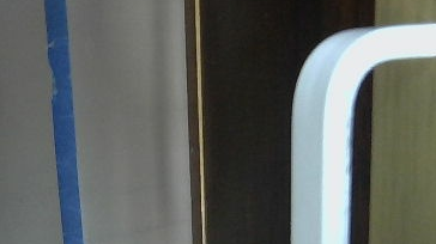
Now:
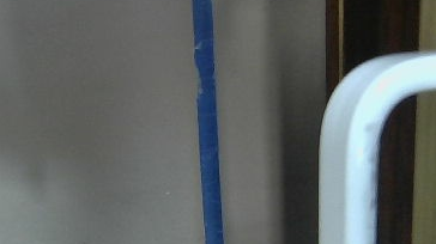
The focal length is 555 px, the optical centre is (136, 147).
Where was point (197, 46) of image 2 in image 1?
[50, 44]
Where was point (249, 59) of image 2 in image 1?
[107, 59]
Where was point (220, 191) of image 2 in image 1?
[80, 198]
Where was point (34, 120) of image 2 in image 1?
out of view
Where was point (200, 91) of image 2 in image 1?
[55, 92]
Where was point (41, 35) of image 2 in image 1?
out of view
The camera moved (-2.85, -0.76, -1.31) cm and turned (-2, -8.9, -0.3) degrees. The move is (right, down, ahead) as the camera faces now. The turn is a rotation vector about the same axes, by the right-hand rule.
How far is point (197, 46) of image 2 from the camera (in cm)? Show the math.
In image 1: (50, 44)
Lens distortion: small
Corrected for the turn = (50, 44) rotated by (2, 8.9, 0.3) degrees = (137, 25)
Disparity in x = 137 - 197 = -60 px
Pixels from centre = 137 - 136 = 1 px
Depth = (focal length · move right - pixels from centre · move ahead) / disparity = (555 · (-2.85) - 1 · (-1.31)) / (-60) = (-1581.75 - (-1.31)) / (-60) = -1580.44 / (-60) = 26.3 cm
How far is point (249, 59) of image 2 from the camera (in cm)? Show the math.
In image 1: (107, 59)
Lens distortion: small
Corrected for the turn = (107, 59) rotated by (2, 8.9, 0.3) degrees = (194, 39)
Disparity in x = 194 - 249 = -55 px
Pixels from centre = 194 - 136 = 58 px
Depth = (focal length · move right - pixels from centre · move ahead) / disparity = (555 · (-2.85) - 58 · (-1.31)) / (-55) = (-1581.75 - (-75.98)) / (-55) = -1505.77 / (-55) = 27.4 cm
